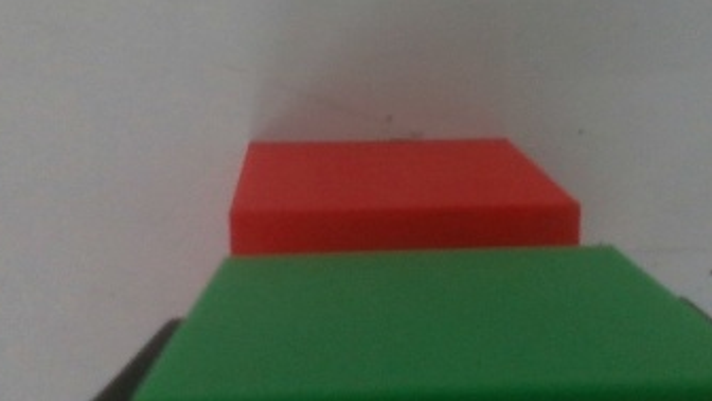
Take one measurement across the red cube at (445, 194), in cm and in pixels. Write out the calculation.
Physical size ≈ 5.3 cm
Opposite edges: (233, 198), (566, 193)
Apparent size = √((566 − 233)² + (198 − 193)²) = 333 px
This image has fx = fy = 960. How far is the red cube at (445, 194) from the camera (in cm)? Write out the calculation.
Depth = focal length × physical size / apparent size = 960 × 5.3 / 333 = 15.3 cm
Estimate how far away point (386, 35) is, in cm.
17.4
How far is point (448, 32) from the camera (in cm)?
17.5
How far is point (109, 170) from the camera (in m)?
0.173
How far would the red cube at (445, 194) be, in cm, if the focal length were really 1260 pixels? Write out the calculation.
Depth = focal length × physical size / apparent size = 1260 × 5.3 / 333 = 20.1 cm
